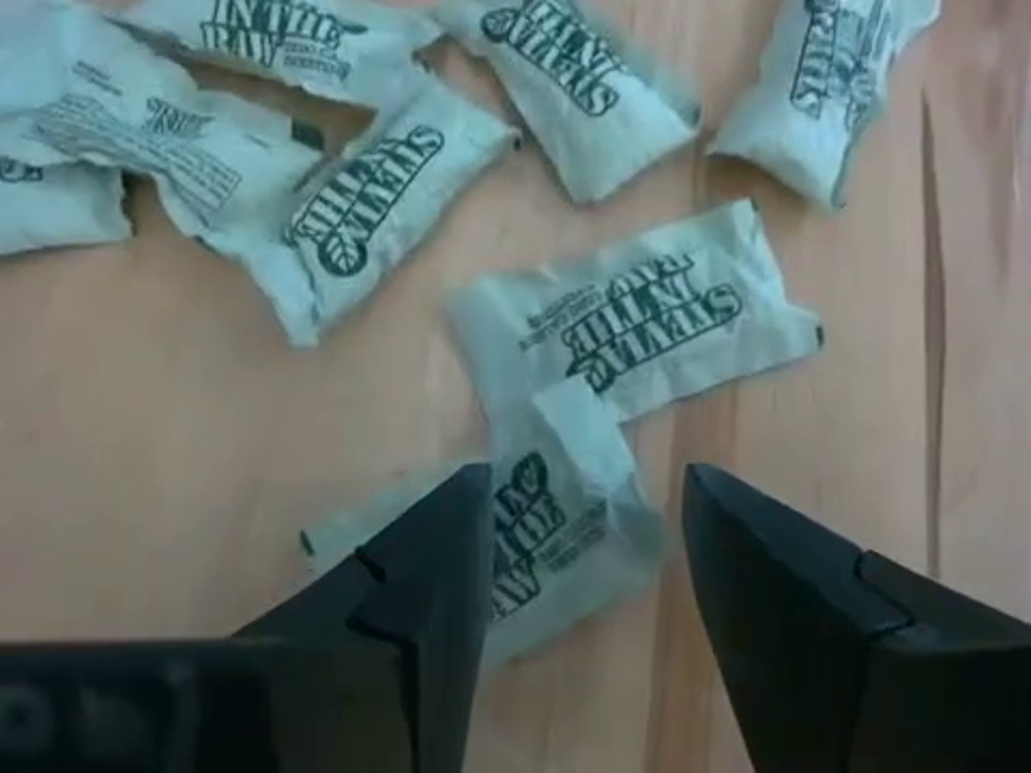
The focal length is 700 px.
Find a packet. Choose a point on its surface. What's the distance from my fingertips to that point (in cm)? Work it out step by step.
Where the fingertips would meet: at (605, 503), depth ≈ 10.9 cm
Packet: at (802, 119), depth ≈ 12.3 cm
Ahead = object depth - fingertip depth = 12.3 - 10.9 = 1.4 cm
Right of the fingertips ≈ 3.6 cm
Down from the fingertips ≈ -6.5 cm
Straight-line distance = √(ahead² + right² + down²) = √(1.4² + 3.6² + (-6.5)²) = 7.6 cm
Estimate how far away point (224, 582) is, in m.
0.11
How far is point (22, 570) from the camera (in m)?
0.11
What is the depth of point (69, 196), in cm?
12.4
